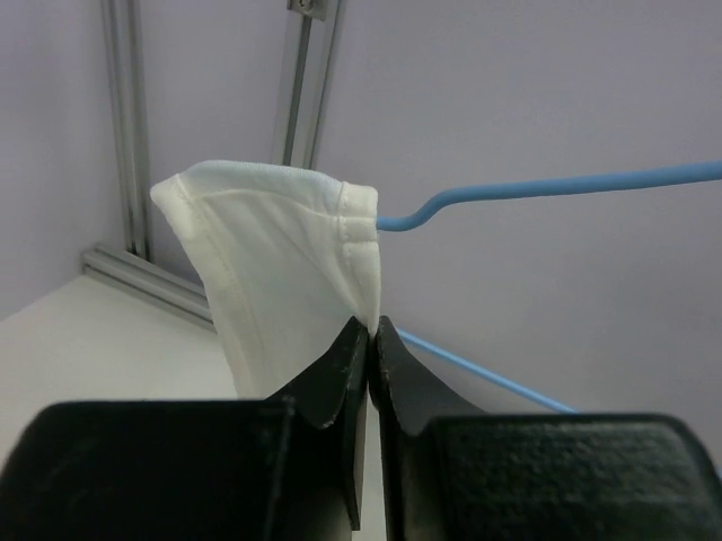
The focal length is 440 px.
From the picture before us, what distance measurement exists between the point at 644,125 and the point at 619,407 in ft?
1.204

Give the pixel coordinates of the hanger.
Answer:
(542,189)

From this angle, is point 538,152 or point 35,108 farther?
point 35,108

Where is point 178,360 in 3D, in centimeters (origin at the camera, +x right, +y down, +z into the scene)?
(-25.8, 12.2, 60.2)

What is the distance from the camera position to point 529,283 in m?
0.519

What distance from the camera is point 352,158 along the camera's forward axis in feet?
1.648

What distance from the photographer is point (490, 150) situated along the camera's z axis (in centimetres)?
44.4

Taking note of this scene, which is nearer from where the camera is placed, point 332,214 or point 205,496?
point 205,496

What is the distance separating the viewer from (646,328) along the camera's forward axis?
0.494m

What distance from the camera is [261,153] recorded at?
0.581 m

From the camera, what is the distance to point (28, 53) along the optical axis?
0.480 metres

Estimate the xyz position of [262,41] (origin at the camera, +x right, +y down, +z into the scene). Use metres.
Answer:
(-0.119, -0.262, 0.497)

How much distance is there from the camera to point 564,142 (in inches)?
16.36

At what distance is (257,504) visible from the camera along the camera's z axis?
0.033 metres

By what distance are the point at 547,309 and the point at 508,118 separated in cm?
23.4

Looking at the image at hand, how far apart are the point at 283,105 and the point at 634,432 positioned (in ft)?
1.466

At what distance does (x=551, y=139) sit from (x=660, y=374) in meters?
0.322

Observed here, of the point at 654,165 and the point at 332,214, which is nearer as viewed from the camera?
the point at 332,214
